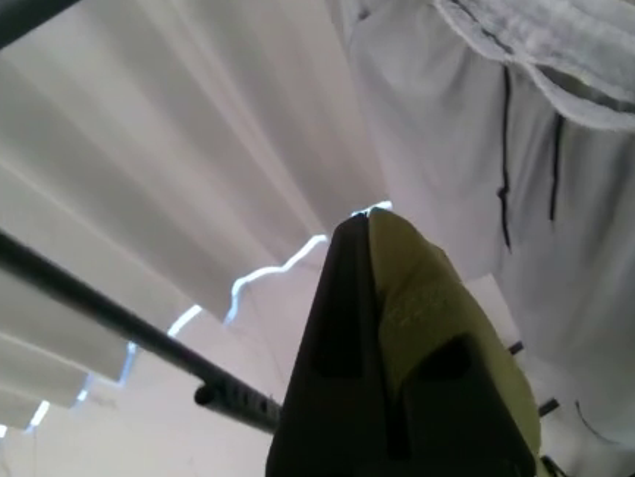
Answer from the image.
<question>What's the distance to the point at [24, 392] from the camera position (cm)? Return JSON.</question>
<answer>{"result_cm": 133.5}</answer>
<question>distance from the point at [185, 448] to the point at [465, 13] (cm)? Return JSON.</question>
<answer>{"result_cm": 127.5}</answer>
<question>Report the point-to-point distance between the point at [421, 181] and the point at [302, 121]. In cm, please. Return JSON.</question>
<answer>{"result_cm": 68.1}</answer>
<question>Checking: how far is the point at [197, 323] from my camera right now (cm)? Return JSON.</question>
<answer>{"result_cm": 146.0}</answer>
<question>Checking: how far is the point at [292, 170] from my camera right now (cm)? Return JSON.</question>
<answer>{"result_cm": 116.1}</answer>
